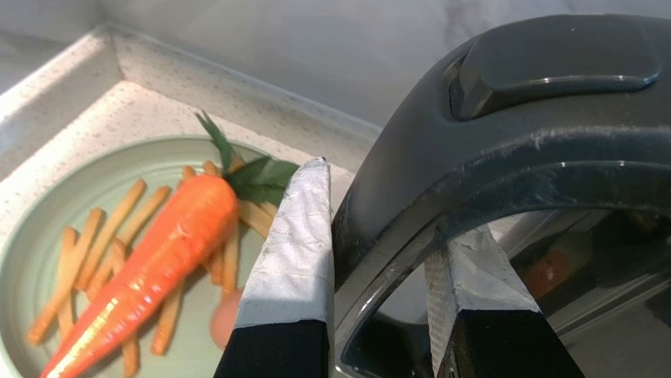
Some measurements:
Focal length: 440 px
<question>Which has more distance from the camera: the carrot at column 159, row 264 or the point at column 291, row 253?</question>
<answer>The carrot at column 159, row 264.</answer>
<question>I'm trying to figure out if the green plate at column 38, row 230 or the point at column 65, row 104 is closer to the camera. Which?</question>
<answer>The green plate at column 38, row 230 is nearer the lens.</answer>
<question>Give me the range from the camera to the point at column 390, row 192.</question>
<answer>I'd say 100 mm.</answer>
